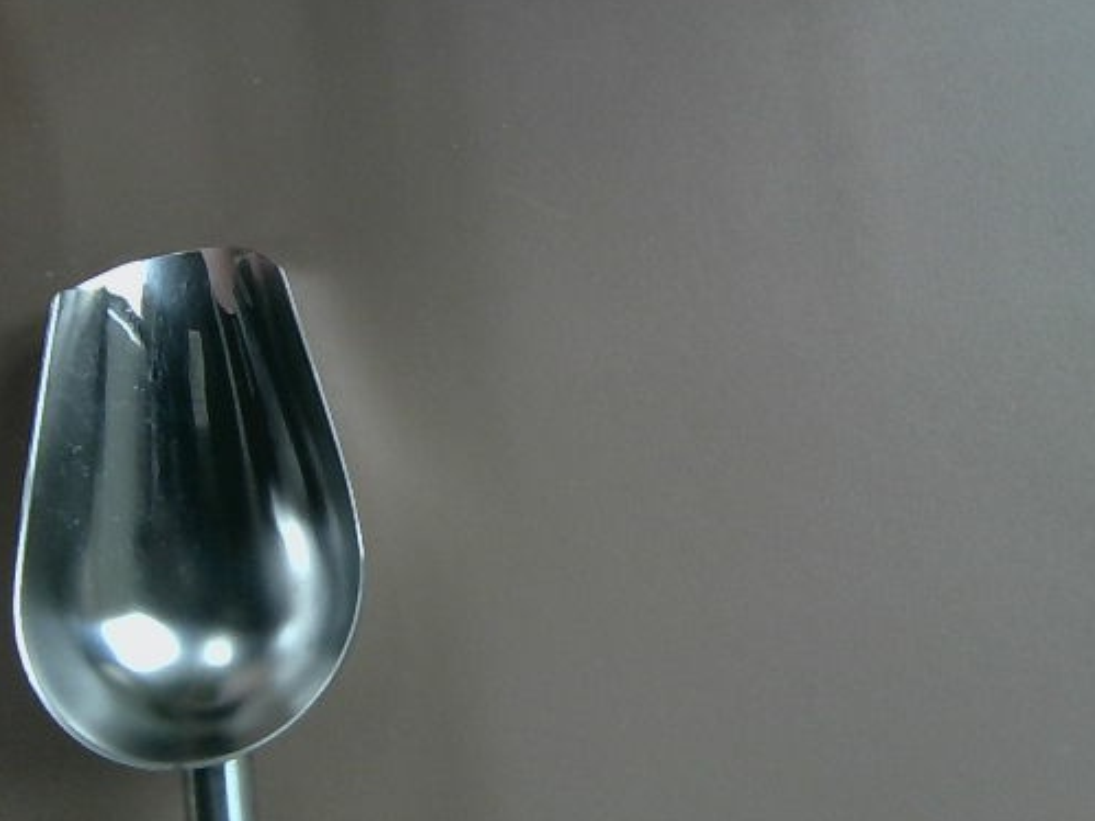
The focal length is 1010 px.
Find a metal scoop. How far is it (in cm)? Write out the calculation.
Location: (183, 516)
Edges: (188, 253), (188, 806)
Size in the image = 806 − 253 = 553 px
Actual size ≈ 16.4 cm
Depth = focal length × actual size ÷ size in the image = 1010 × 16.4 ÷ 553 = 30.0 cm
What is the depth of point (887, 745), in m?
0.315
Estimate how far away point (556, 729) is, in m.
0.316
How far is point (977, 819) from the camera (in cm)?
31.3
